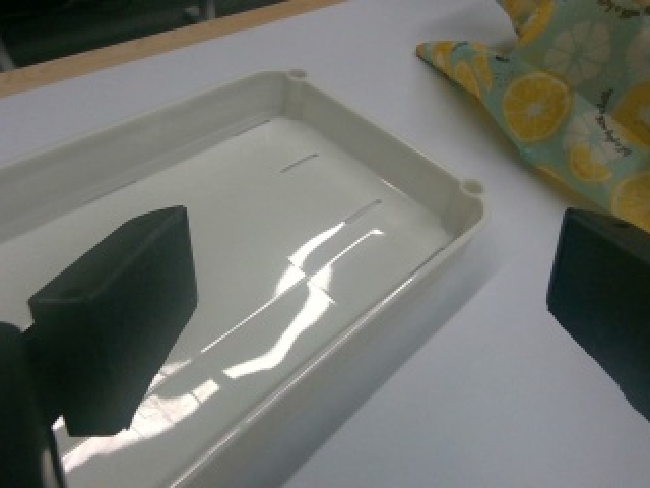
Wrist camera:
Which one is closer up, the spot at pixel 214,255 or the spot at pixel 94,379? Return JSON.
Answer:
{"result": "spot at pixel 94,379"}
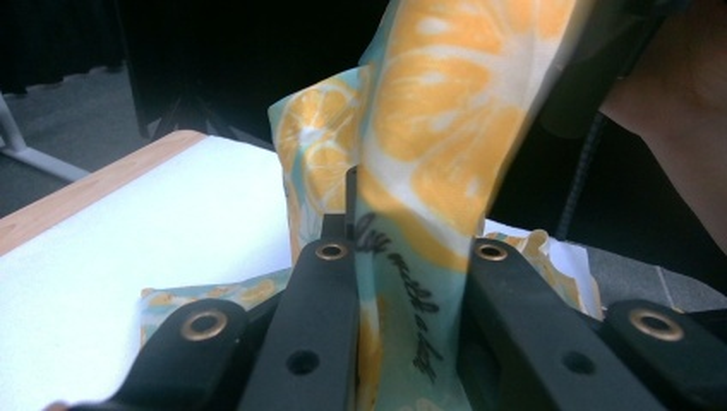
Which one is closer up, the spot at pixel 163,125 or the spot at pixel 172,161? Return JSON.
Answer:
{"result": "spot at pixel 172,161"}
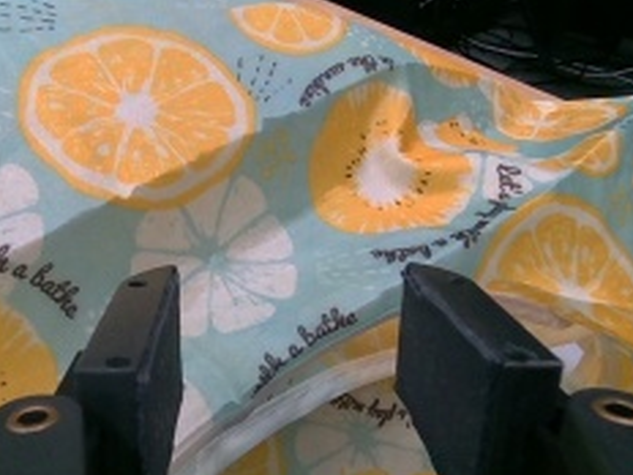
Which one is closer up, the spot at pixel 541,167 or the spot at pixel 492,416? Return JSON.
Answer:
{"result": "spot at pixel 492,416"}
